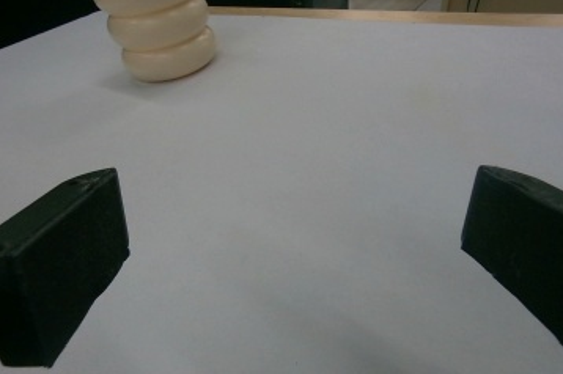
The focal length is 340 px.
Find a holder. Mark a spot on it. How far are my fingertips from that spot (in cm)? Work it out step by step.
Where the fingertips would meet: at (296, 211), depth ≈ 11.2 cm
Holder: at (159, 36), depth ≈ 31.8 cm
Ahead = object depth - fingertip depth = 31.8 - 11.2 = 20.6 cm
Right of the fingertips ≈ -11.2 cm
Down from the fingertips ≈ -14.8 cm
Distance = √(ahead² + right² + down²) = √(20.6² + (-11.2)² + (-14.8)²) = 27.7 cm
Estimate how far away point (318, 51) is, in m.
0.349
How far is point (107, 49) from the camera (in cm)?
47.3
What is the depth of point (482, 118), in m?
0.221
